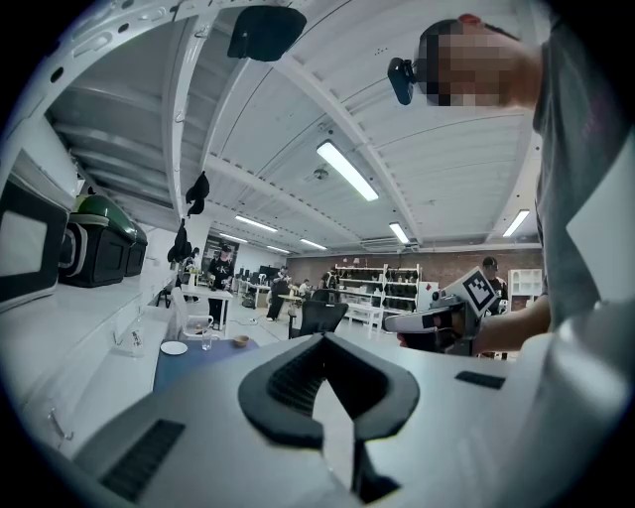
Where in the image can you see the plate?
(174,346)

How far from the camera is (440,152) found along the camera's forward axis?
4.479 ft

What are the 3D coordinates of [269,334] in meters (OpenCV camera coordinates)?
(-0.986, 1.552, 2.705)

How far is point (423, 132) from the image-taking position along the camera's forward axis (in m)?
1.21

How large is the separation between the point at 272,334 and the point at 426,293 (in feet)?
12.77

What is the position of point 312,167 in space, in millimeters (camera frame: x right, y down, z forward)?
(-112, -1434, 2180)

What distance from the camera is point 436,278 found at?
3.63 meters

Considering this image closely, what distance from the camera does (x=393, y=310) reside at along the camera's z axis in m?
3.91

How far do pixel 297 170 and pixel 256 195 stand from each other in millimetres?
1410

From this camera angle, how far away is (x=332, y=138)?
159.1 centimetres

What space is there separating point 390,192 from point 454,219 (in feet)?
6.55

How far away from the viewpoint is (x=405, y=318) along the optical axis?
0.18 m

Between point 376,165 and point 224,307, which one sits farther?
point 224,307

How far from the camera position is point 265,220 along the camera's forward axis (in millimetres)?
4609

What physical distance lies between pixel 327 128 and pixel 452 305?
2.05 metres

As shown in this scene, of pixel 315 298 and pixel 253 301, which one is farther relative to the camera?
pixel 253 301

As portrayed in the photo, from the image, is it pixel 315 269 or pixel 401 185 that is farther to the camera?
pixel 315 269

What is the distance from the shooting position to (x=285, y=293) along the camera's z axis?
3.84 metres
